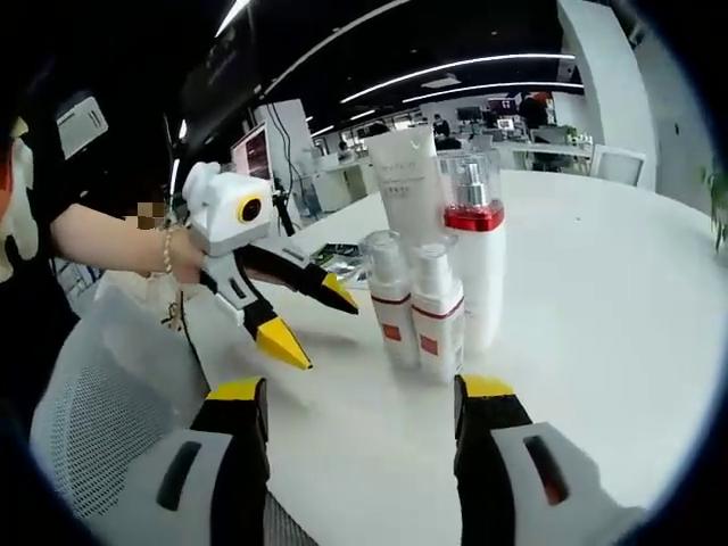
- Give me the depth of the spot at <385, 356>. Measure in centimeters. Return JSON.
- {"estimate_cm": 22.5}
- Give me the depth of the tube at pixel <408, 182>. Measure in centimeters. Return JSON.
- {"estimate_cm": 16.5}
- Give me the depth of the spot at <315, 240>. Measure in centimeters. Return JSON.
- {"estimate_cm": 59.6}
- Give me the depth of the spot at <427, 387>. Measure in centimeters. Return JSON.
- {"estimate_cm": 18.1}
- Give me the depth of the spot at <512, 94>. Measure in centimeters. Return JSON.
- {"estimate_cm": 328.2}
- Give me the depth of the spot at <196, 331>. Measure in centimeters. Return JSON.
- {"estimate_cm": 35.9}
